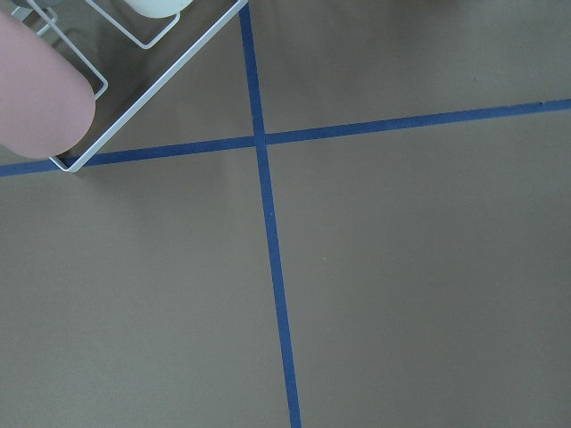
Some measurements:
From where this photo was taken, how far away is the spot at pixel (x=462, y=20)? Answer in inches. A rough figure will do.
15 in
What's the camera's distance to the spot at pixel (x=472, y=383)? Answer in inches. A rough figure will do.
15 in
What depth does the camera see the spot at pixel (x=551, y=60) at? Answer in inches. A rough figure will do.
15 in
How much distance separates the camera from the spot at pixel (x=118, y=29)? Answer in inches. A rough figure will do.
15 in
